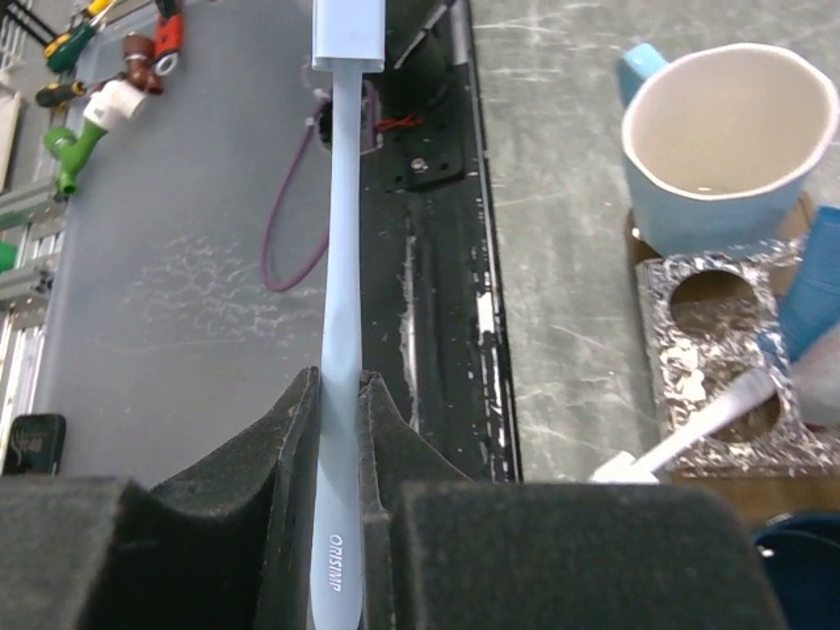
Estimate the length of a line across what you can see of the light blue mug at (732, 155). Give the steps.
True size ≈ 9.3 cm
Opposite edges: (726, 46), (738, 243)
Apparent size = √((738 − 726)² + (243 − 46)²) = 197 px
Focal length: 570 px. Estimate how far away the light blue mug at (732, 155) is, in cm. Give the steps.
Depth = focal length × true size ÷ apparent size = 570 × 9.3 ÷ 197 = 26.9 cm
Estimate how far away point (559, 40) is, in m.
0.47
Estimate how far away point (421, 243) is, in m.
0.46
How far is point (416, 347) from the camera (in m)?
0.44
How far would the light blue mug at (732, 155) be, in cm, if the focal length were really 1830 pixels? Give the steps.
Depth = focal length × true size ÷ apparent size = 1830 × 9.3 ÷ 197 = 86.4 cm
